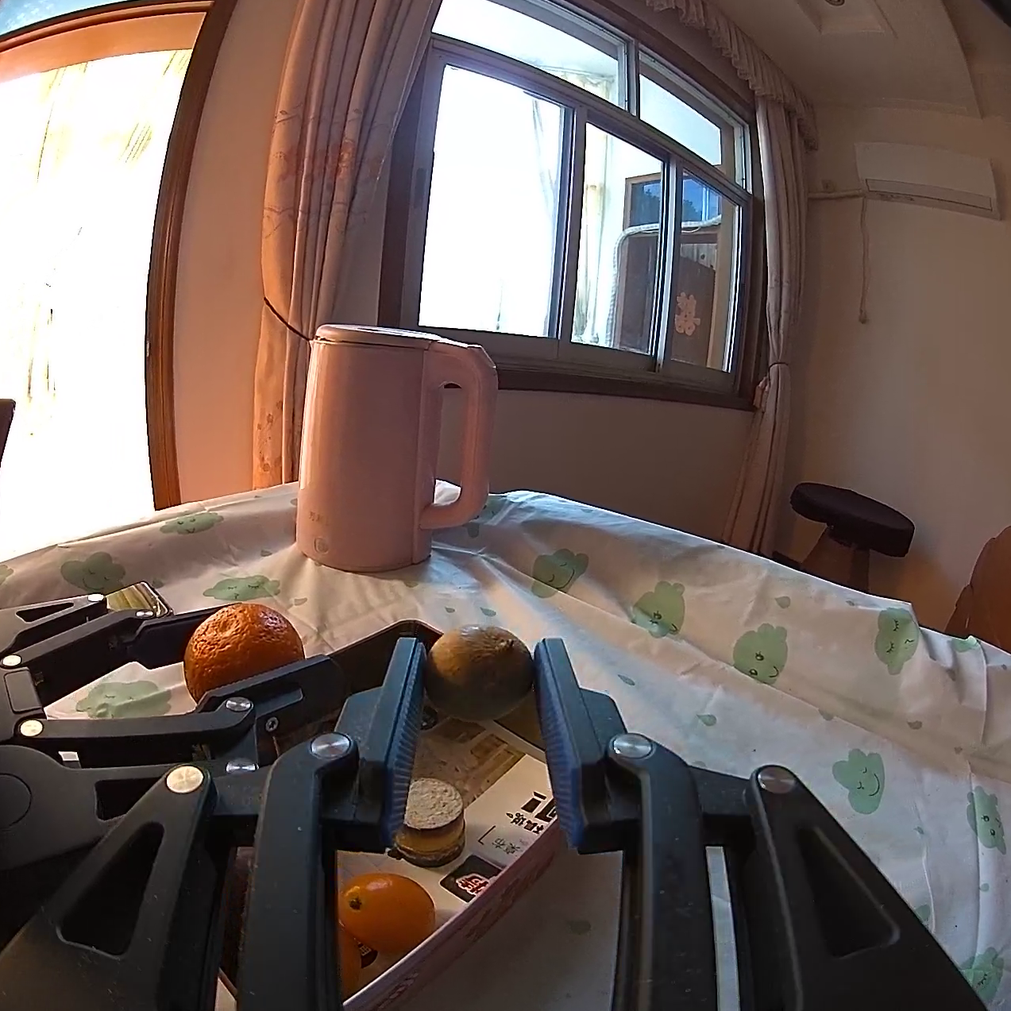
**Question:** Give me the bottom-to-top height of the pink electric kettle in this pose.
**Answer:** 7.8 in.

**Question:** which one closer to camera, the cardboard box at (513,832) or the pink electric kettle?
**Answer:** The cardboard box.

